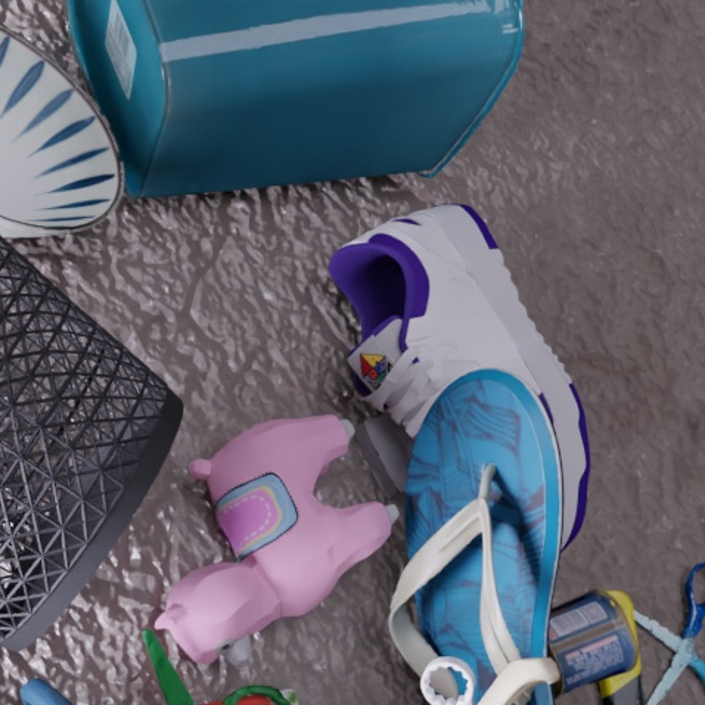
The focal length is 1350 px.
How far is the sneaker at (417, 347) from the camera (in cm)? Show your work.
Opposite edges: (388, 220), (565, 544)
Actual span across the view ≈ 23.1 cm
Span in pixels = √((565 − 388)² + (544 − 220)²) = 369 px
Distance from the camera = focal length × actual span ÷ span in pixels = 1350 × 23.1 ÷ 369 = 84.5 cm
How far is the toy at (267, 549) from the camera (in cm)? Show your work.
Opposite edges: (154, 629), (390, 504)
Actual span across the view ≈ 15.9 cm
Span in pixels = √((390 − 154)² + (629 − 504)²) = 267 px
Distance from the camera = focal length × actual span ÷ span in pixels = 1350 × 15.9 ÷ 267 = 80.4 cm
